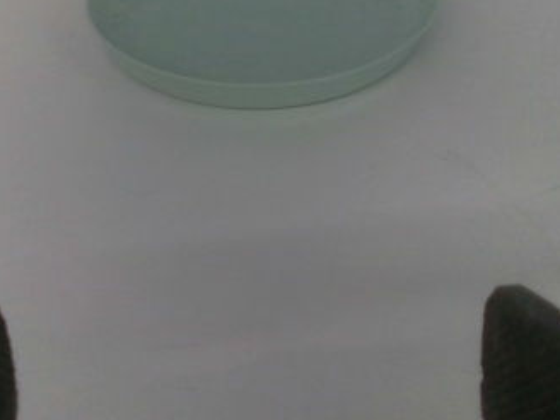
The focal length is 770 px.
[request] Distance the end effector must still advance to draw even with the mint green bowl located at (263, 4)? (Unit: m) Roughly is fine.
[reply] I'd say 0.34 metres.
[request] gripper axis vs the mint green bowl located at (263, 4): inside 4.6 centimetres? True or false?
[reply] true
